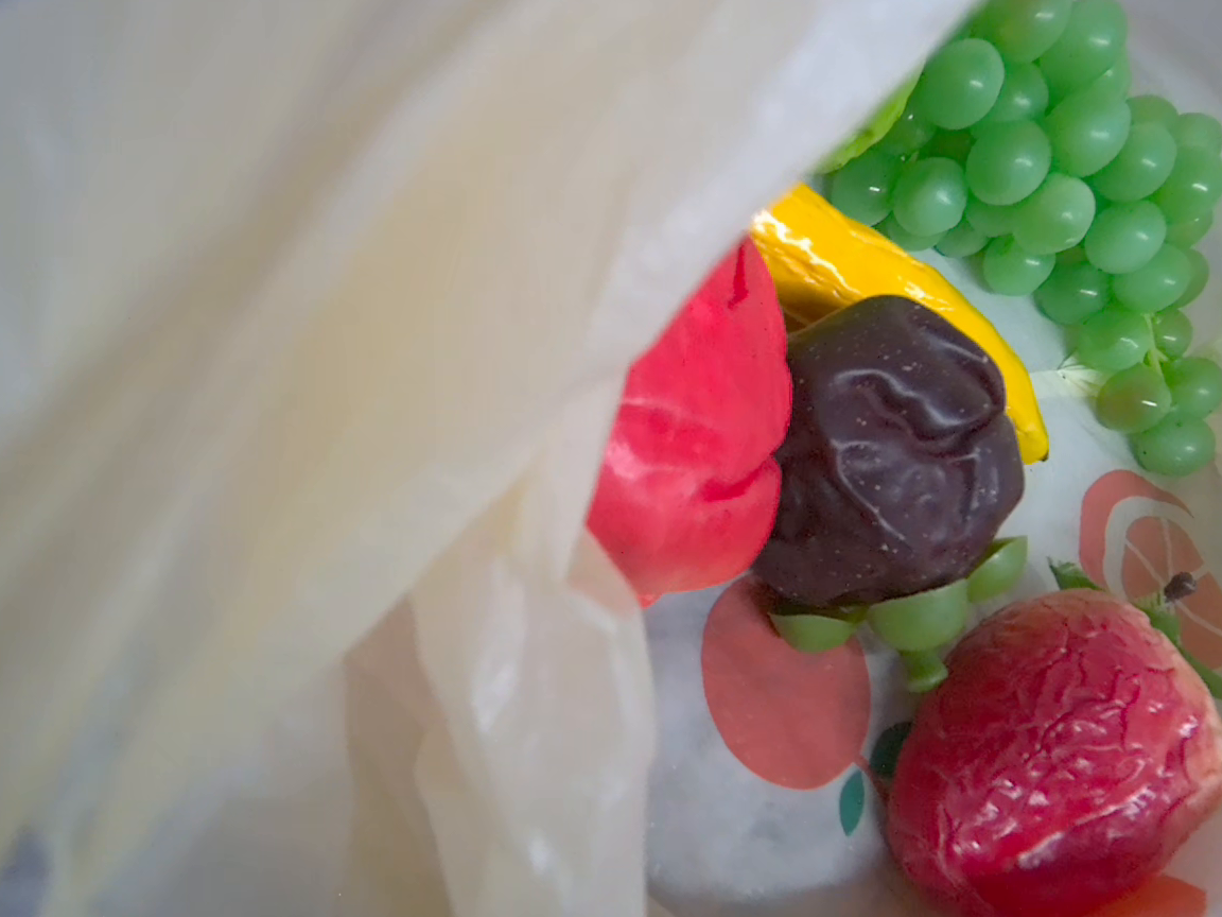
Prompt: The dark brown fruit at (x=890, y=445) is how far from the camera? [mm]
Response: 117 millimeters, roughly.

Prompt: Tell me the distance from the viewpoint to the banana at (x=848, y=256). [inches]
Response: I'd say 5.7 inches.

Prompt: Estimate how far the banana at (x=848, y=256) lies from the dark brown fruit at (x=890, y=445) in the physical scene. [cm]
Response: Best guess: 4.8 centimeters.

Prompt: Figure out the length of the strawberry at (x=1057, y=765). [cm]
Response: About 6.6 centimeters.

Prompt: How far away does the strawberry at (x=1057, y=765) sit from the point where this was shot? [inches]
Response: I'd estimate 5.1 inches.

